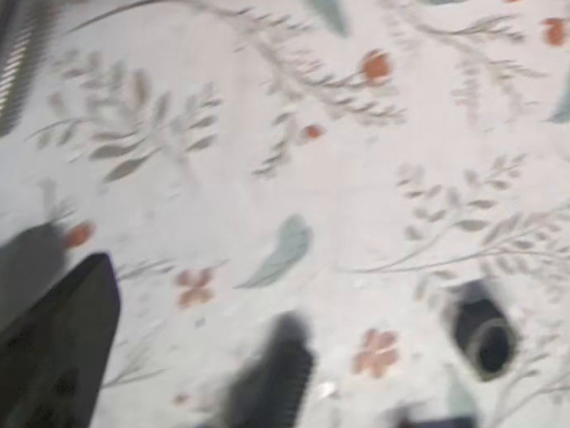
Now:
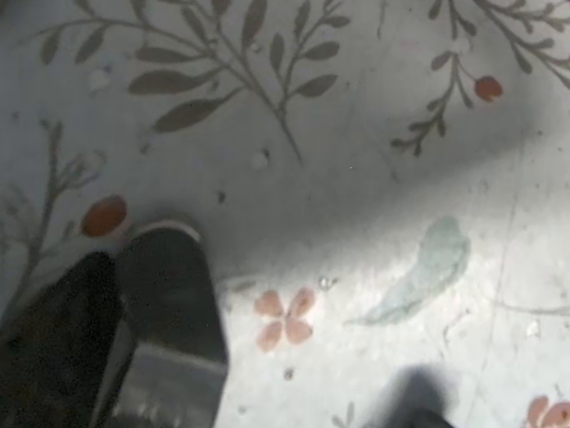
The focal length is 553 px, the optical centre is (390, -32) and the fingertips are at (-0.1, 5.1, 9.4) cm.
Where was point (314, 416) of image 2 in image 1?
[218, 350]
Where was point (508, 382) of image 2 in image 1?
[348, 320]
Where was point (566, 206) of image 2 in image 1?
[374, 201]
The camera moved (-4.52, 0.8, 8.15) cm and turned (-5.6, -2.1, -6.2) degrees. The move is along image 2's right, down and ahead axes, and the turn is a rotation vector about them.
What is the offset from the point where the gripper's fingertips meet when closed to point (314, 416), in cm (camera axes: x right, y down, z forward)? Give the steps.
Match in image 1: (218, 350)
Lens distortion: small
Corrected for the turn = (218, 350) rotated by (5.6, 2.1, 6.2) degrees = (215, 254)
Shift in y = 254 - 416 = -162 px
Pixels from centre = 254 - (-32) = 286 px
Depth = (focal length * move down - pixels from centre * move ahead) / shift = (553 * 0.8 - 286 * 8.15) / (-162) = (442.4 - 2330.9) / (-162) = -1888.5 / (-162) = 11.7 cm
Right of the camera: about -1.6 cm
Down from the camera: about 8.9 cm
Offset = (right, down, depth) - fingertips = (-1.6, 8.9, 11.7) - (-0.1, 5.1, 9.4) = (-1.5, 3.8, 2.3) cm
Would the fingertips close on that exact spot? no
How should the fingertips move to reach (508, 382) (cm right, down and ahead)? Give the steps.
Match in image 1: (348, 320)
Lens distortion: small
Corrected for the turn = (348, 320) rotated by (5.6, 2.1, 6.2) degrees = (337, 242)
Shift in x = 337 - 508 = -171 px
Pixels from centre = 337 - 390 = -53 px
Depth = (focal length * move right - pixels from centre * move ahead) / shift = (553 * (-4.52) - (-53) * 8.15) / (-171) = (-2499.56 - (-431.95)) / (-171) = -2067.61 / (-171) = 12.1 cm
Right of the camera: about 2.6 cm
Down from the camera: about 8.5 cm
Offset = (right, down, depth) - fingertips = (2.6, 8.5, 12.1) - (-0.1, 5.1, 9.4) = (2.7, 3.4, 2.7) cm
Would the fingertips close on that exact spot? no
